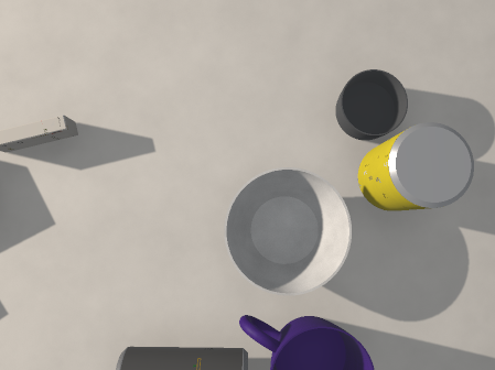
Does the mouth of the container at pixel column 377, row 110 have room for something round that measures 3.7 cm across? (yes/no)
yes
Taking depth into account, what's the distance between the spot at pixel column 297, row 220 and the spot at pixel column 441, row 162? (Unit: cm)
about 15.7 cm
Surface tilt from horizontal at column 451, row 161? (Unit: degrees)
about 0°
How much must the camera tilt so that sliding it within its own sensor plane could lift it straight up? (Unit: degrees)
about 86°
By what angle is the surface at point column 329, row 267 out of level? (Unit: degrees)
about 66°
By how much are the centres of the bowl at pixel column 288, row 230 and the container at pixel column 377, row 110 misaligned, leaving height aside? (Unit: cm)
about 14.2 cm
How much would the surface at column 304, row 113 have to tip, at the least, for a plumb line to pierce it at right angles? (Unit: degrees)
about 0°
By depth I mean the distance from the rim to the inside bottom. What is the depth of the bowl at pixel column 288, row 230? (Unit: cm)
about 4.2 cm
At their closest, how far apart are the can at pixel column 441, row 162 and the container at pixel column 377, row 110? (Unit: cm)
about 0.6 cm
